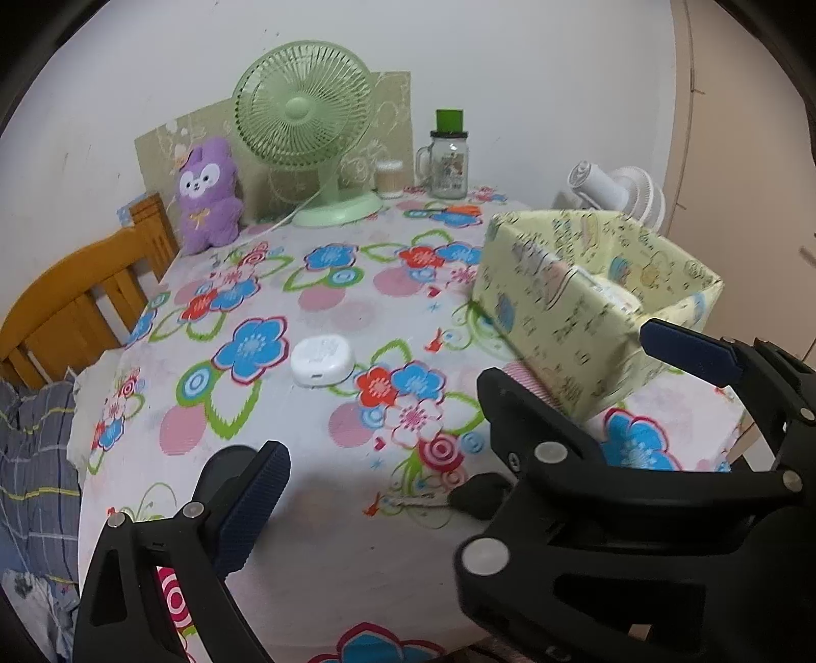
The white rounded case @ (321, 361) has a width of 51 mm.
